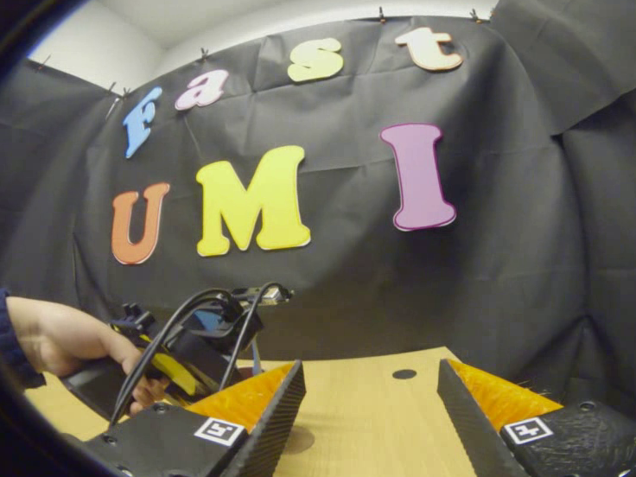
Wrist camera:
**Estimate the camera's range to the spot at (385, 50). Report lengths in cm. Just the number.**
77.2

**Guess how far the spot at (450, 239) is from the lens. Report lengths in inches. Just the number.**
24.7

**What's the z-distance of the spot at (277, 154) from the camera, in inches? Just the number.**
31.1

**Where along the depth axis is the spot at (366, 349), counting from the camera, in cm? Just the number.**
67.0

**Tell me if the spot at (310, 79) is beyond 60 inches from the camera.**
no

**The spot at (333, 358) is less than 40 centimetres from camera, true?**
no

